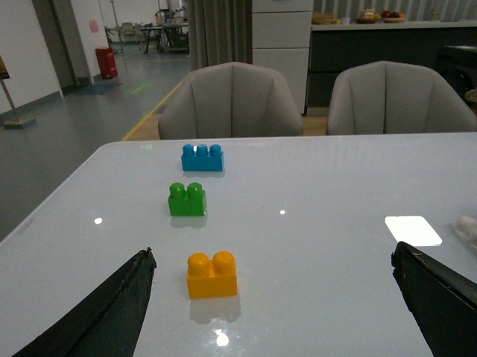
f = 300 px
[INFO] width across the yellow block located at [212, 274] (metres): 0.06
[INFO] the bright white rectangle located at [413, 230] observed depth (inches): 19
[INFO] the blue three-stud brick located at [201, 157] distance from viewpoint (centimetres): 69
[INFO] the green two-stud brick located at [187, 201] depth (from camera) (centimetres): 53
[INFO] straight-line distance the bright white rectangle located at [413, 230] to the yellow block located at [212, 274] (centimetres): 35
